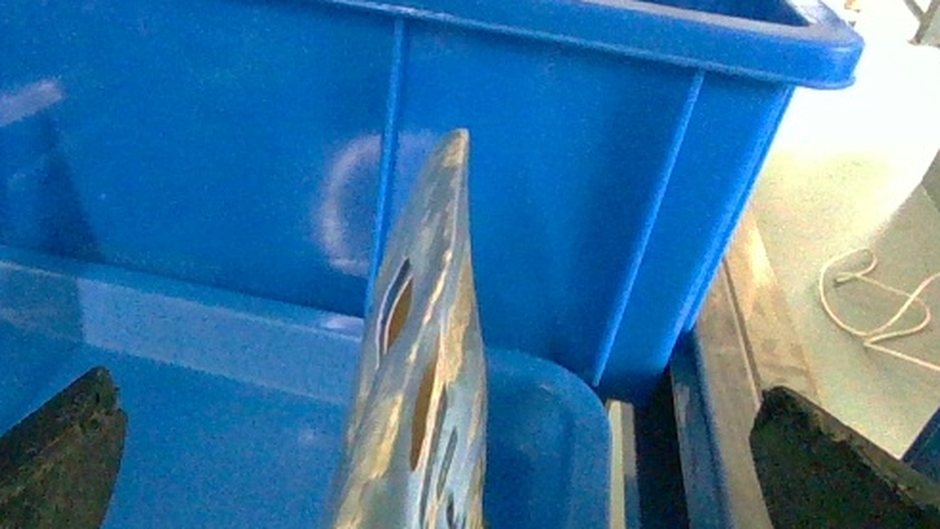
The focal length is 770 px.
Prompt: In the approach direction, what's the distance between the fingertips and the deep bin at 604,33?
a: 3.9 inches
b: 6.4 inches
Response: b

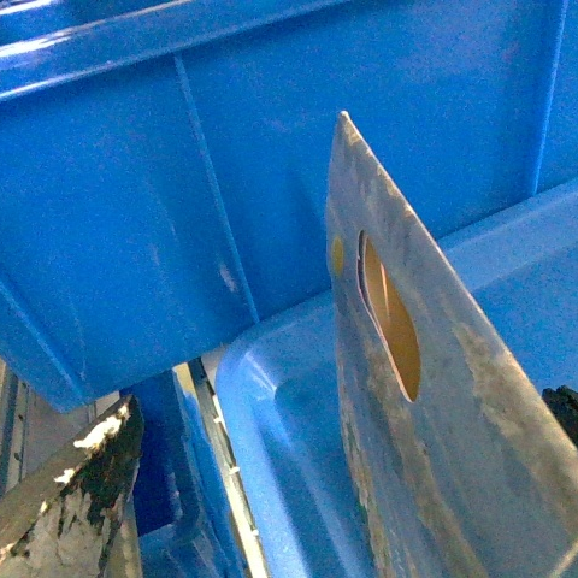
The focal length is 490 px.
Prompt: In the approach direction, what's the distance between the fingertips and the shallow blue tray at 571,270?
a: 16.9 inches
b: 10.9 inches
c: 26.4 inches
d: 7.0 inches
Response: d

